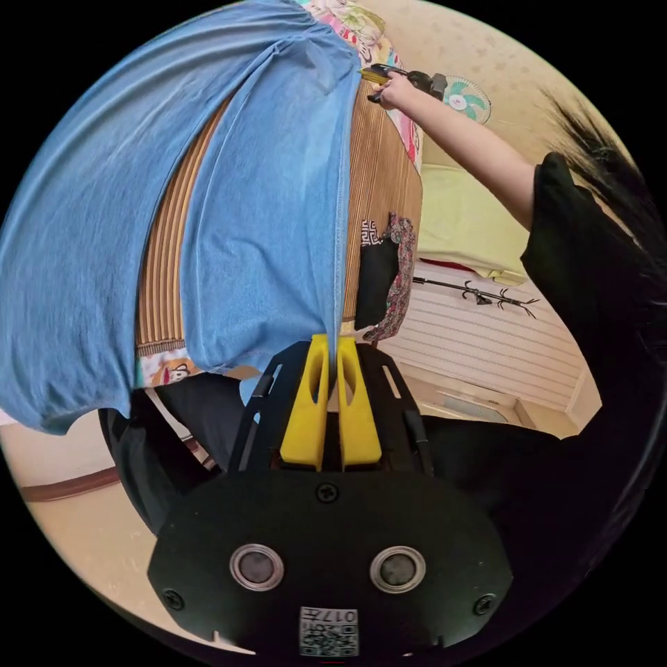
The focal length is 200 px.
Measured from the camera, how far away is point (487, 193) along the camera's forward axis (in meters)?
1.261

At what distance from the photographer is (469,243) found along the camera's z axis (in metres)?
1.521

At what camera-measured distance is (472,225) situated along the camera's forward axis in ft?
4.754

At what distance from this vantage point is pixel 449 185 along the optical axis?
139.7 cm

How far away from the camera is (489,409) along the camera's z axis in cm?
185.9

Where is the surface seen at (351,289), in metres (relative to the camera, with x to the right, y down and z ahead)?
(0.037, -0.142, 0.540)

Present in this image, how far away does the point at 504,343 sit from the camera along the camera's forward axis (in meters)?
1.783

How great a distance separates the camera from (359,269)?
1.825ft

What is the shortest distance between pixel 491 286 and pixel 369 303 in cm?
196.3

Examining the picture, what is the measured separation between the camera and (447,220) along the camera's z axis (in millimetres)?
1539

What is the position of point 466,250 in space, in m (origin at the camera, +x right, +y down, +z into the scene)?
(1.260, -0.874, 1.557)

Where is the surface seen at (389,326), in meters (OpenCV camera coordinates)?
(0.254, -0.067, 0.943)

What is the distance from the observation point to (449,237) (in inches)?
62.70
